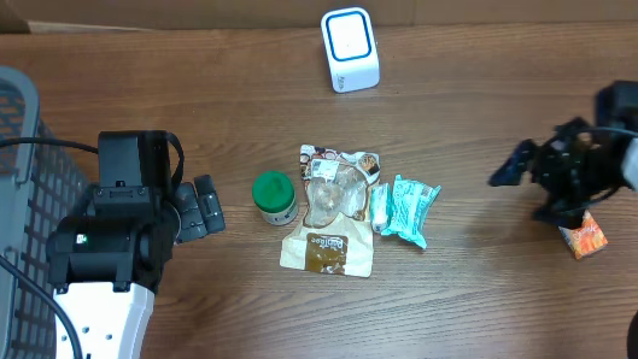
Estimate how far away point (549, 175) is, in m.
0.740
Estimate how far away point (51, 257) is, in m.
0.450
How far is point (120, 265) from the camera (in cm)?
43.1
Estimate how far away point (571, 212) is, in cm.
75.9
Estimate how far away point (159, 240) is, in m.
0.472
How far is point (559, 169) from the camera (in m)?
0.737
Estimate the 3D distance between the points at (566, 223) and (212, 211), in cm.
48.9
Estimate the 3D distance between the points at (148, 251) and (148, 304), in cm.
4.5
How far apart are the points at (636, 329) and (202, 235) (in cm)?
46.3
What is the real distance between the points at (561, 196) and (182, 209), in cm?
48.6
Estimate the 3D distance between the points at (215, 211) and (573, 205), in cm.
47.3
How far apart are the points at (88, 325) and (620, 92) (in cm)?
62.9
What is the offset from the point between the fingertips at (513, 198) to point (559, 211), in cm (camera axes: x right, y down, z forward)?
4.5, 2.1, -7.2
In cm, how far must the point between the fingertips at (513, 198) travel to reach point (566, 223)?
8.8
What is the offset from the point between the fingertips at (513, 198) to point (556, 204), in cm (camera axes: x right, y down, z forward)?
3.7, 1.1, -8.4
